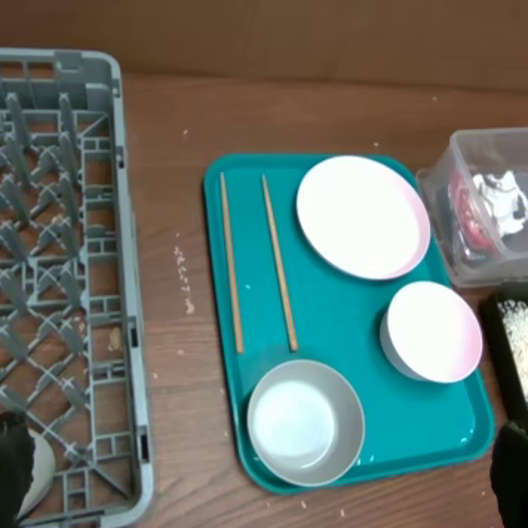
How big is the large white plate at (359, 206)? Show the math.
Physical span ≈ 18.5 cm
Edges: (300, 186), (426, 249)
Span in the image = √((426 - 300)² + (249 - 186)²) = 141 px
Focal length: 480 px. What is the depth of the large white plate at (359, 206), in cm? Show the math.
Distance = focal length × physical span / span in the image = 480 × 18.5 / 141 = 63.0 cm
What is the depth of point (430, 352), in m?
0.56
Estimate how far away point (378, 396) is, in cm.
55.0
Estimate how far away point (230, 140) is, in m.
0.67
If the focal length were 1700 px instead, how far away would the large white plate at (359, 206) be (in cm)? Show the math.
Distance = focal length × physical span / span in the image = 1700 × 18.5 / 141 = 223.0 cm
